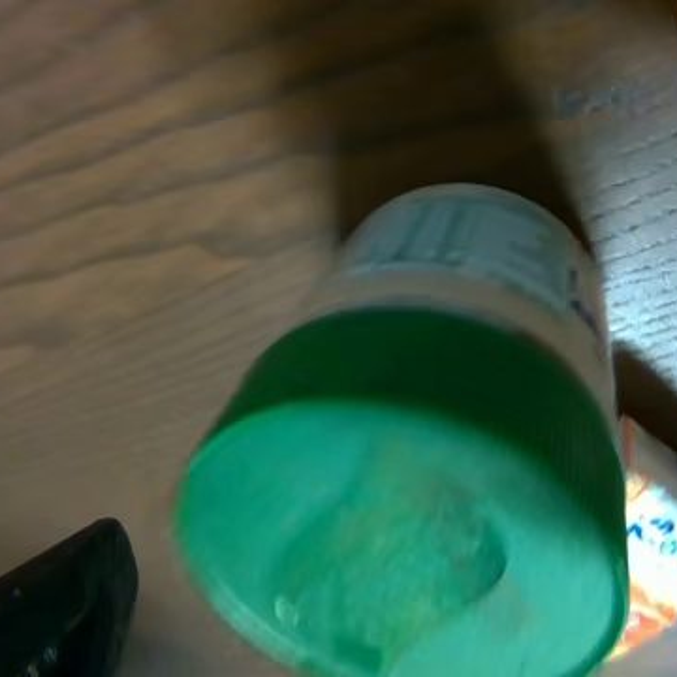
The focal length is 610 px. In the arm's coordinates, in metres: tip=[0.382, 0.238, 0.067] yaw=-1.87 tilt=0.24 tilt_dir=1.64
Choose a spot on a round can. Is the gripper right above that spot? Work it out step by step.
Round can: pixel (399, 514)
Spot straight below the gripper: (423, 559)
Offset right in the image ~ -0.001 m
Offset up in the image ~ 0.018 m
Image right, in the arm's axes = (cos(yaw), sin(yaw)) = (cos(-1.87), sin(-1.87)) = (-0.295, -0.956)
Image up, in the arm's axes = (-sin(yaw), cos(yaw)) = (0.956, -0.295)
Move = offset right * image right + offset up * image up = -0.001 * (-0.295, -0.956) + 0.018 * (0.956, -0.295) = (0.018, -0.004) m
Goal = tip + move = (0.382, 0.238) + (0.018, -0.004) = (0.400, 0.234) m
Length of the move = sqrt(0.018**2 + (-0.004)**2) = 0.018 m
Lined up (within 0.02 m)? 0.018 < 0.02, so yes
